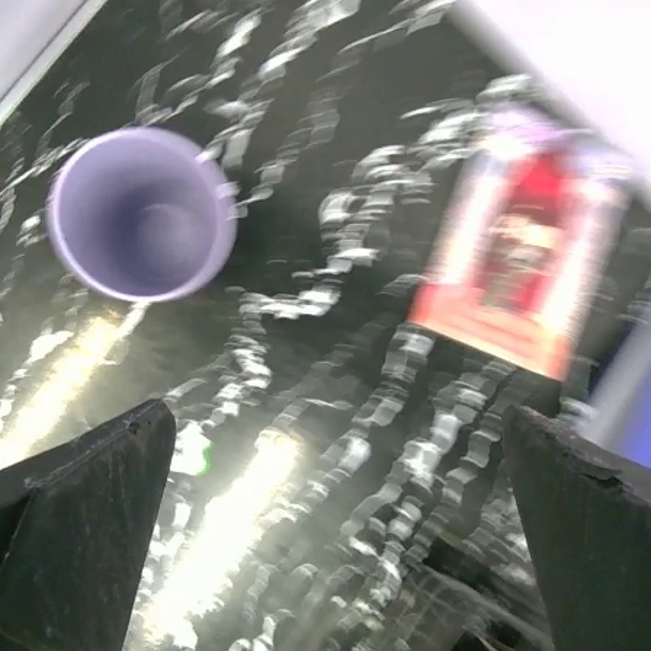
Looking through the back of a transparency of this image, is the small picture card at column 528, row 233 on the left or right of the lilac cup?
Answer:
Left.
Should a hand pushing the lilac cup toward the gripper rest on its left side, camera's view?
Answer:
Yes.
A hand reaching in from which edge of the photo is less likely to knock the small picture card at column 528, row 233, right or left?
Answer:
Left.
